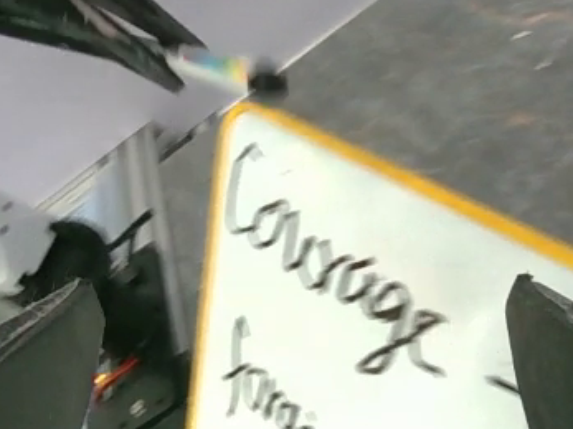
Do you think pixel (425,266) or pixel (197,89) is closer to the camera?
Pixel (425,266)
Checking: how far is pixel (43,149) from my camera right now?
88.0 cm
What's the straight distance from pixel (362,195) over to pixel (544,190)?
24.3 cm
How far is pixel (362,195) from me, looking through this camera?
31.3 cm
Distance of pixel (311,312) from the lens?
35.2 cm
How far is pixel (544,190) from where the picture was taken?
50.3 cm
